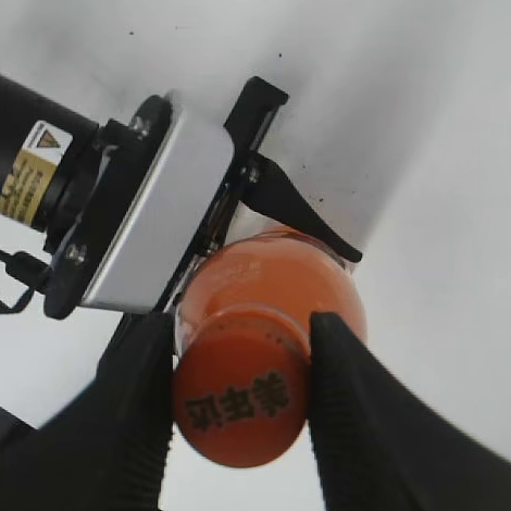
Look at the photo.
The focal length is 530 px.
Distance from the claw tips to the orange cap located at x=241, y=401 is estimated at 1.6 cm.
